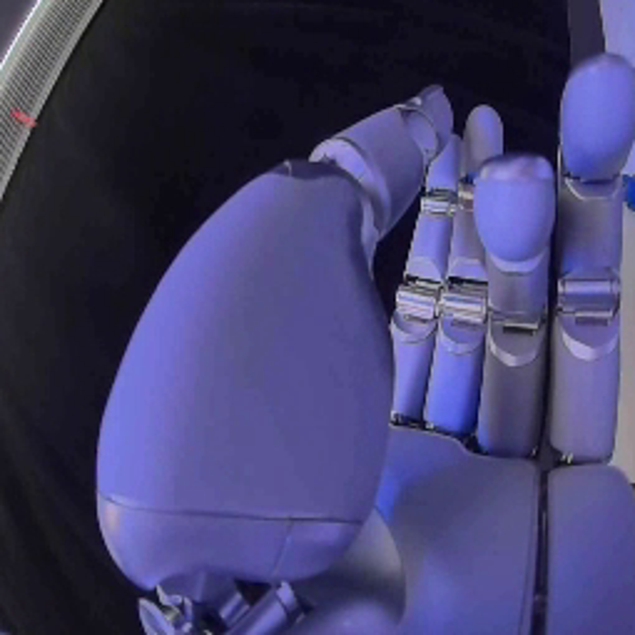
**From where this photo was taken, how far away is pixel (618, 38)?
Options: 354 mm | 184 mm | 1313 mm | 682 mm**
184 mm

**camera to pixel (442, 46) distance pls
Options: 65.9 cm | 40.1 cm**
65.9 cm

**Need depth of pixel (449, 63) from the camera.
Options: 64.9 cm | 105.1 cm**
64.9 cm

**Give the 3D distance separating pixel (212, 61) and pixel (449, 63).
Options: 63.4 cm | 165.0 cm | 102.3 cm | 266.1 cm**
63.4 cm

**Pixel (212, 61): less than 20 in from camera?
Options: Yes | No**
No

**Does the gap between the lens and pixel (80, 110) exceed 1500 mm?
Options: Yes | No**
No

